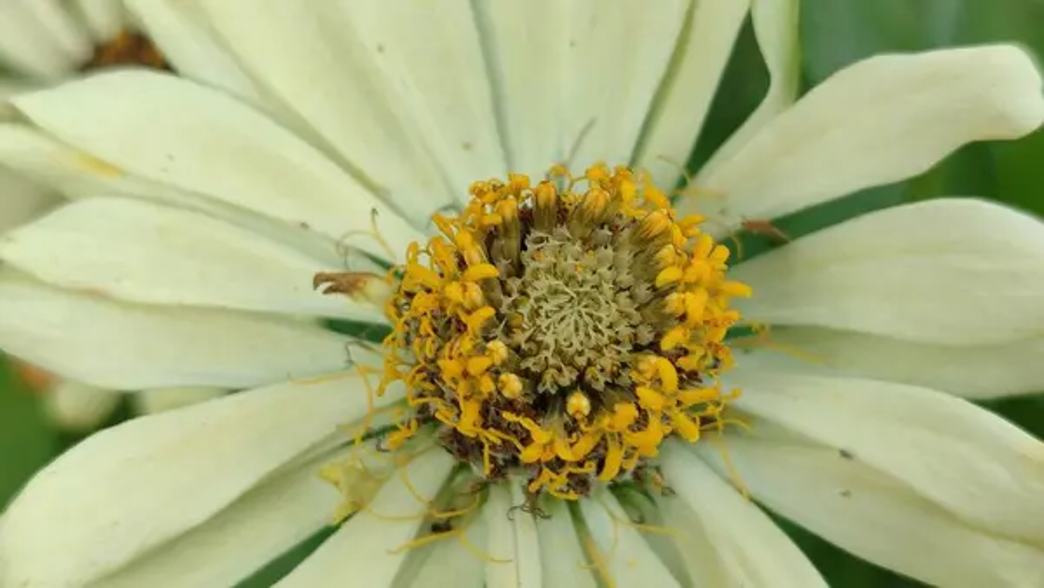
<question>How far away from the viewer does the white petal at [213, 150] sit?</question>
<answer>~12.1 cm</answer>
<question>Not the pixel distance, the real one: how far is the white petal at [213, 150] from the yellow disc floret at [561, 329]?</question>
<answer>~2.5 cm</answer>
<question>How far away does the yellow disc floret at [561, 329] sit from the point where this was shot?</question>
<answer>~11.9 cm</answer>
<question>Less than 8 cm between the lens and pixel [435, 193]? Reply YES or NO.</question>
<answer>NO</answer>
<question>How far is pixel [167, 327] from where the picture was taken?</question>
<answer>~12.1 cm</answer>
<question>How far off is pixel [771, 33] from whoever took this picture?</question>
<answer>~12.0 cm</answer>
